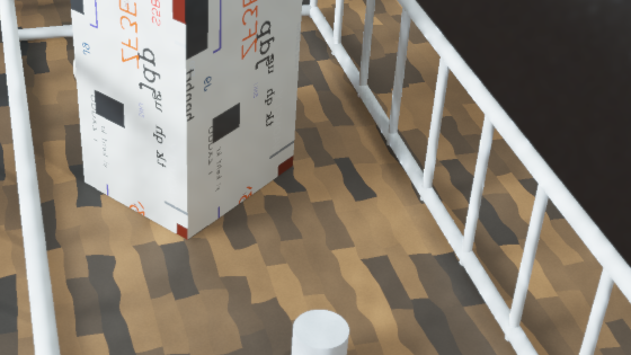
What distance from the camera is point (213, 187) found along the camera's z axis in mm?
462

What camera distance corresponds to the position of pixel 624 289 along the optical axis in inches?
13.16

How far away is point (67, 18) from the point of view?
0.62 meters

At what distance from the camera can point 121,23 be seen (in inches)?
16.68

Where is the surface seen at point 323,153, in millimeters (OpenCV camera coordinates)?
(4, -12, 523)

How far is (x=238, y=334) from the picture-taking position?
1.372ft

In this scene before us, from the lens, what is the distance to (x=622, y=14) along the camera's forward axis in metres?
1.05

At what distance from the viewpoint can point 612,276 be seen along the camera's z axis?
34.0cm

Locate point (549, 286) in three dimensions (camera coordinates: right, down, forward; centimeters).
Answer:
(9.8, 4.6, 45.3)

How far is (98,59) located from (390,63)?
0.675 feet

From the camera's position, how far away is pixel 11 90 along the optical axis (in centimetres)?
40.3

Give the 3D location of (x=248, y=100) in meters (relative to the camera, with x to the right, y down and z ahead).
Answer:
(-0.029, -0.033, 0.458)

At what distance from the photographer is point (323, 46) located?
612 millimetres
